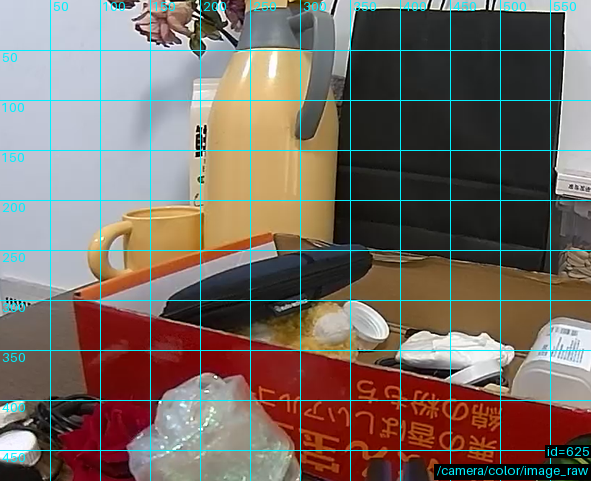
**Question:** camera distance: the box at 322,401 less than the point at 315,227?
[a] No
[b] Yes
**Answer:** b

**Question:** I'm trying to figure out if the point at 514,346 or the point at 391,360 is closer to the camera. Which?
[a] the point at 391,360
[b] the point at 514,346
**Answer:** a

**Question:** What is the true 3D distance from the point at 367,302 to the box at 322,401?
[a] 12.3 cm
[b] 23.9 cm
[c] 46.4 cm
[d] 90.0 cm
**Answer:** b

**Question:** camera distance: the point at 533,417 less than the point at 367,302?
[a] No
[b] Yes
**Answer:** b

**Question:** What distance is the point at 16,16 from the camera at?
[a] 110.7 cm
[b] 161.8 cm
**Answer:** a

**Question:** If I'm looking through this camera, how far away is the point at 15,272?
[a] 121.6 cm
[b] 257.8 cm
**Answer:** a

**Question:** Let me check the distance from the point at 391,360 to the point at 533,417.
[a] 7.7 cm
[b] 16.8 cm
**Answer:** b

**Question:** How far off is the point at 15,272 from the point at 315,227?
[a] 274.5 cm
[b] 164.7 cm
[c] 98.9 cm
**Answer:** c

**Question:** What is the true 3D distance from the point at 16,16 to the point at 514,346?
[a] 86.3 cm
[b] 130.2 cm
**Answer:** b

